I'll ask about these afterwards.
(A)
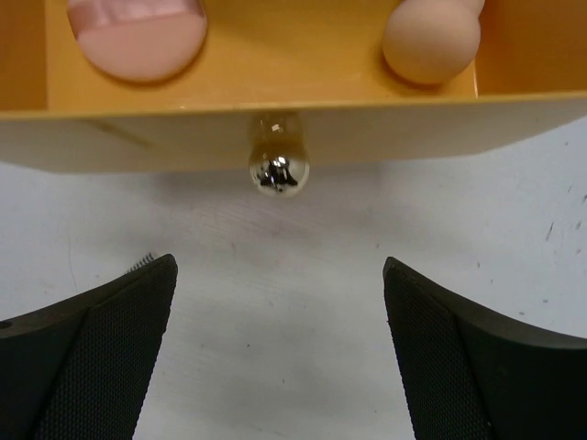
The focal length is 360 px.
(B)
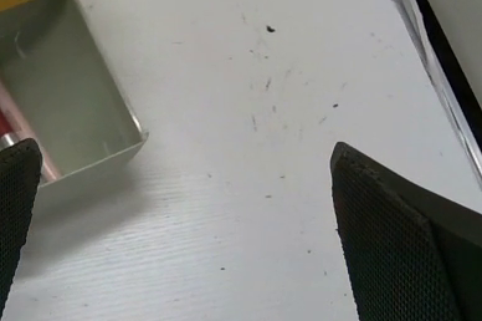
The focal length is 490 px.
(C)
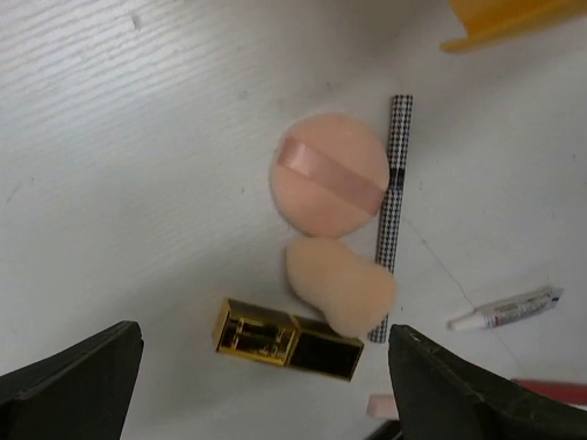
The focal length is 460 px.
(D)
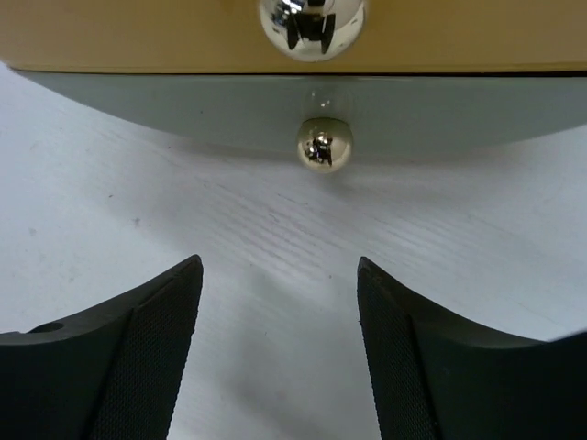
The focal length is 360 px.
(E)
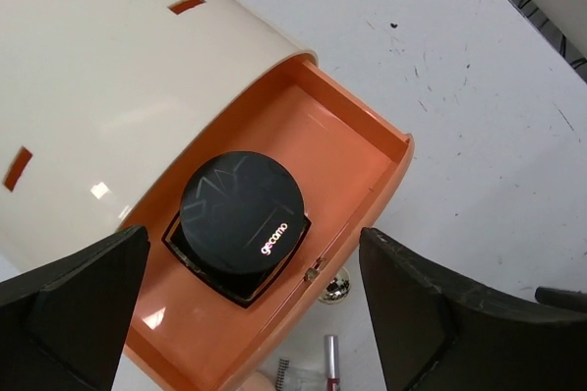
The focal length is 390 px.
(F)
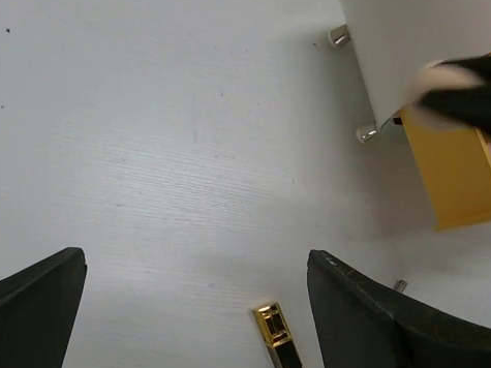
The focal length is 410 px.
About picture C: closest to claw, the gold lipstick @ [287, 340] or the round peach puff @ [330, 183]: the gold lipstick
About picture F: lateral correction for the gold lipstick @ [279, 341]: right
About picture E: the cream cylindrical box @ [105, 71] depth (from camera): 174mm
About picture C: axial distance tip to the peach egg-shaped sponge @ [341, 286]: 55mm
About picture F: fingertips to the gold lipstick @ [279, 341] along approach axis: 72mm
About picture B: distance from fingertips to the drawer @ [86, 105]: 251mm
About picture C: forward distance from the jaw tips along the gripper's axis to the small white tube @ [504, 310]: 74mm
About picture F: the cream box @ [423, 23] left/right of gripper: right
